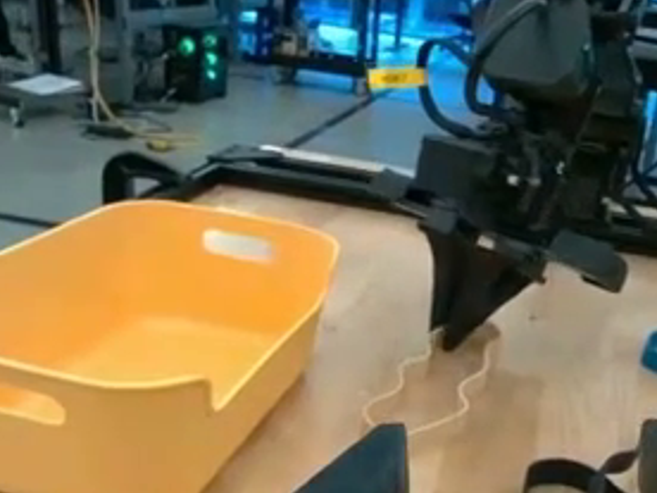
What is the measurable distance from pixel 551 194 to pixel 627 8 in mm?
127

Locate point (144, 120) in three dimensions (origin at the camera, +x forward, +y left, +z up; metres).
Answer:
(4.357, 0.952, 0.658)

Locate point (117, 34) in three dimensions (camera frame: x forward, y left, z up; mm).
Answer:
(4431, 1094, 1117)

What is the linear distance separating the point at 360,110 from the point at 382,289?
413.5 cm

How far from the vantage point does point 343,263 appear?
63.1cm

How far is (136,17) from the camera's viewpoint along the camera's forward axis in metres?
4.452

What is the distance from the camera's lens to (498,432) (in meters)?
0.409

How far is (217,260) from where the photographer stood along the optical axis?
1.596 feet

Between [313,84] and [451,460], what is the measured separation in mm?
5070

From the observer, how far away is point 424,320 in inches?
21.14

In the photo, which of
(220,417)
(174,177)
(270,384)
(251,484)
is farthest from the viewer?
(174,177)

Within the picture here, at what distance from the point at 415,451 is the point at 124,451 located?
0.496 feet

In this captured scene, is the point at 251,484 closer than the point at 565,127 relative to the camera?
Yes

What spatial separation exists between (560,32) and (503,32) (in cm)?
3.1

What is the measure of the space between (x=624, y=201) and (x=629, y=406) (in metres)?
0.349

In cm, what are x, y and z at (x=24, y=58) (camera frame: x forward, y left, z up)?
(467.4, 165.0, 102.8)

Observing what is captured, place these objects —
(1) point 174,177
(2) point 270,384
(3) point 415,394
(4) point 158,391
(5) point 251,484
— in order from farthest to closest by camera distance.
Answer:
(1) point 174,177 → (3) point 415,394 → (2) point 270,384 → (5) point 251,484 → (4) point 158,391

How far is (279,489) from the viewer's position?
1.177ft

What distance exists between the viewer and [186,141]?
3955mm

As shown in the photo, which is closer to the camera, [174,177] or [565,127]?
[565,127]

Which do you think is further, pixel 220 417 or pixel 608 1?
pixel 608 1

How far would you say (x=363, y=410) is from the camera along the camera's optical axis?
0.423 metres

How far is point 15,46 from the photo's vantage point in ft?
15.430
